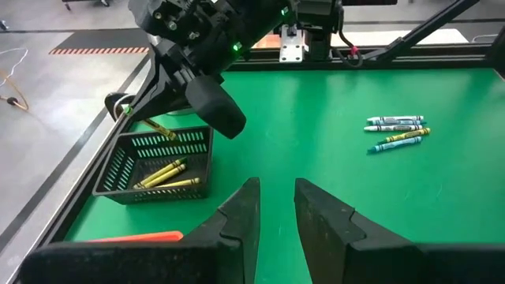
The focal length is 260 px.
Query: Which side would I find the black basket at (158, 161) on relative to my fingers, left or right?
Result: I'm going with left.
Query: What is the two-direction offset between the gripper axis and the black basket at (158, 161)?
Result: It's 17.2 cm left and 11.6 cm down in the gripper's frame.
